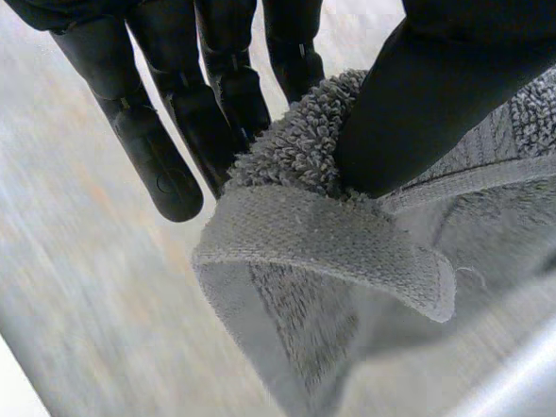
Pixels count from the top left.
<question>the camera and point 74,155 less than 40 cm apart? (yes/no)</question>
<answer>no</answer>
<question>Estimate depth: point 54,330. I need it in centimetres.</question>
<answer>That's 53.6 cm.</answer>
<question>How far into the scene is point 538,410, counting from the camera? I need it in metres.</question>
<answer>Looks like 0.437 m.</answer>
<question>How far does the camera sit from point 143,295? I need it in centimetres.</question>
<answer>Roughly 55.0 cm from the viewpoint.</answer>
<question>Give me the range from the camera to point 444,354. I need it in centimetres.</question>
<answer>54.9 cm from the camera.</answer>
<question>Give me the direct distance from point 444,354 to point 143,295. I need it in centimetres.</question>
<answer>approx 45.8 cm</answer>
